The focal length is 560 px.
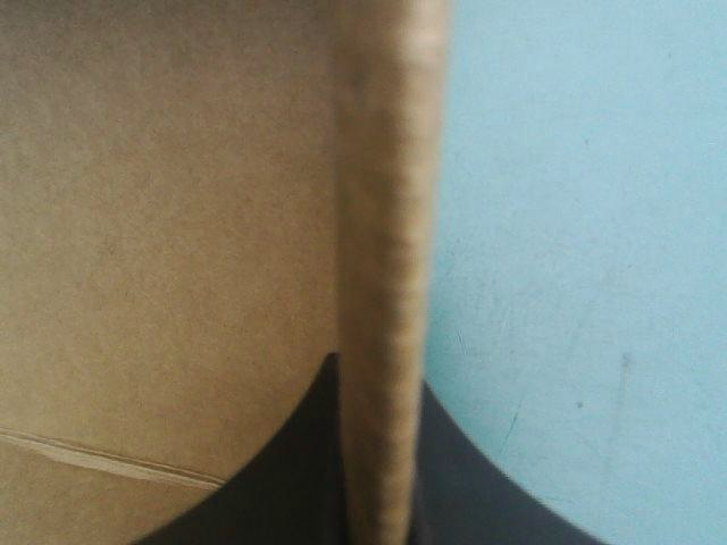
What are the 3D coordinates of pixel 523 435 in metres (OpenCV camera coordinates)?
(0.094, 0.111, 0.330)

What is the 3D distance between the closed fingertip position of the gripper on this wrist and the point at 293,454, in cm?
4.4

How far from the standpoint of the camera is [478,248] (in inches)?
14.47

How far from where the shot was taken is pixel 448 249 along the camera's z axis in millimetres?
370

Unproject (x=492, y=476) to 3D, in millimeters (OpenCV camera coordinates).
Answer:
(17, 30, 74)

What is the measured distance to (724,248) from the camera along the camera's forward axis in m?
0.348

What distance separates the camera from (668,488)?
12.34 inches

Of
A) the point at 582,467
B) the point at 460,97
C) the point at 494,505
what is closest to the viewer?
the point at 494,505

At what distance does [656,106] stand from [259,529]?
0.402m

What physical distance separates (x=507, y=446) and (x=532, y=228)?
5.37 inches

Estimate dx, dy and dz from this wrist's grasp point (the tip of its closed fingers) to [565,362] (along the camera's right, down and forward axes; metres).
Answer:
(0.121, 0.038, 0.217)

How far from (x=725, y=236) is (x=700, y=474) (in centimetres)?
14.2

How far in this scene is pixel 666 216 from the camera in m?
0.358

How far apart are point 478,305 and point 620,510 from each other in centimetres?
13.5

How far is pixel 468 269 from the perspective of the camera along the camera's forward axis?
364 mm

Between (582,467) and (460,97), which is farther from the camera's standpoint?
(460,97)

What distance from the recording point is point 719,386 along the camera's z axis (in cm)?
32.6

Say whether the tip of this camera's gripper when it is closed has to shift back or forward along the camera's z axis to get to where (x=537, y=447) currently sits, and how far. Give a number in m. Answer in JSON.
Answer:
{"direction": "forward", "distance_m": 0.205}

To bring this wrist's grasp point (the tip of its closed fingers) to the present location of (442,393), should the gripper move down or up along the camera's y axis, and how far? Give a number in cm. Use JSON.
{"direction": "down", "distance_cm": 5.8}

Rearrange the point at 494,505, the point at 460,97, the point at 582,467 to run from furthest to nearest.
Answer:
the point at 460,97 → the point at 582,467 → the point at 494,505

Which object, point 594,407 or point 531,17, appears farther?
point 531,17

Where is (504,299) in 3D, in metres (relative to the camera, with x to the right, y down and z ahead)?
(0.090, 0.034, 0.355)

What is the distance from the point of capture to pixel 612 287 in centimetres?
34.9

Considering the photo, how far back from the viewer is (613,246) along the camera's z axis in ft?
1.169

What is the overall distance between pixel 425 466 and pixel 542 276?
0.975ft

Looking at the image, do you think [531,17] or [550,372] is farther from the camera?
[531,17]

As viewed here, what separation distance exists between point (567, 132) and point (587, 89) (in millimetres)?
36
